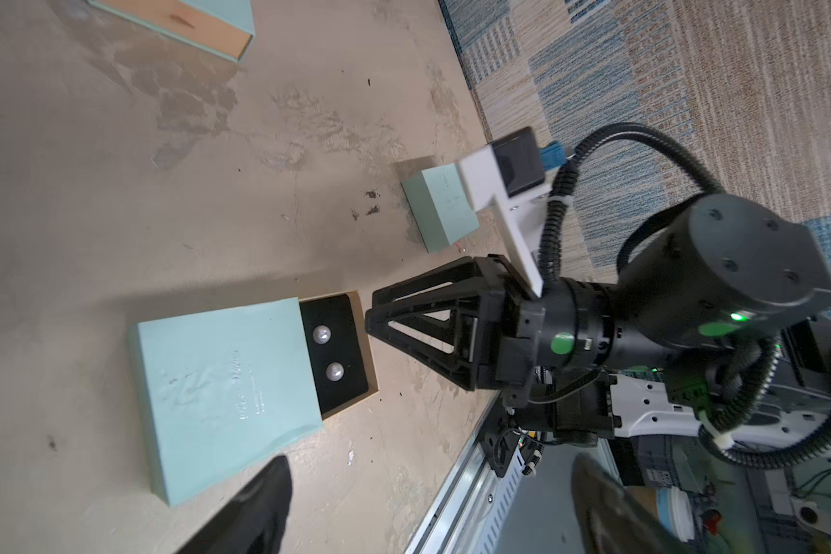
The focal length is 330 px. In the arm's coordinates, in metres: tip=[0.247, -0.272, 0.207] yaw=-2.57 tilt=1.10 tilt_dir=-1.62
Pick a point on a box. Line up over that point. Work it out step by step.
Box: pixel (214, 25)
Going straight down, the gripper lands at: (239, 437)
Gap right in the picture ≈ -0.061 m
Gap up in the picture ≈ 0.265 m
Picture right, in the arm's axes = (cos(yaw), sin(yaw)) = (cos(-2.57), sin(-2.57)) = (-0.841, -0.541)
Picture up, in the arm's axes = (-sin(yaw), cos(yaw)) = (0.541, -0.841)
Move = gap right × picture right + gap up × picture up = -0.061 × (-0.841, -0.541) + 0.265 × (0.541, -0.841) = (0.195, -0.190) m
Target = tip + move = (0.247, -0.272) + (0.195, -0.190) = (0.442, -0.462) m
Length of the move = √(0.195² + (-0.190)²) = 0.272 m
Lined up already (within 0.02 m)? 0.272 ≥ 0.02, so no
